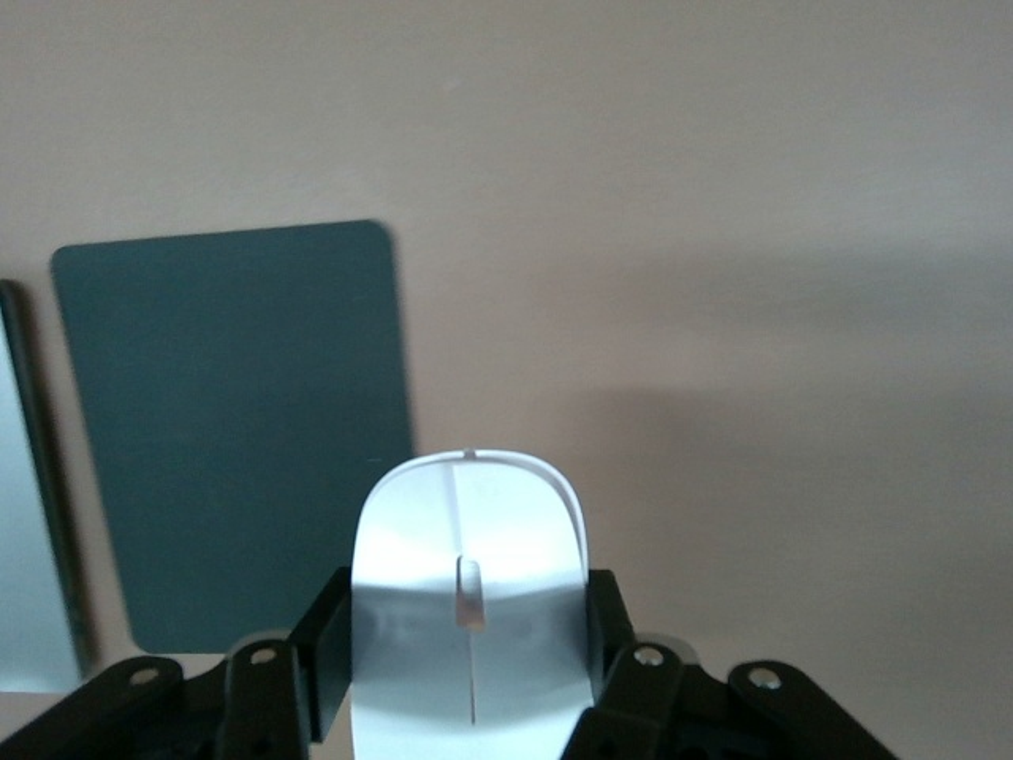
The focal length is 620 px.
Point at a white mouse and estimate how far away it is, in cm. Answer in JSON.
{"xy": [469, 569], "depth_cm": 13.5}
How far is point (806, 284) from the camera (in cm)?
24.8
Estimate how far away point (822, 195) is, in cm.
24.1
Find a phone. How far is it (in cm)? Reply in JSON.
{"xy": [43, 640], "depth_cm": 30.9}
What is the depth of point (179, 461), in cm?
28.7
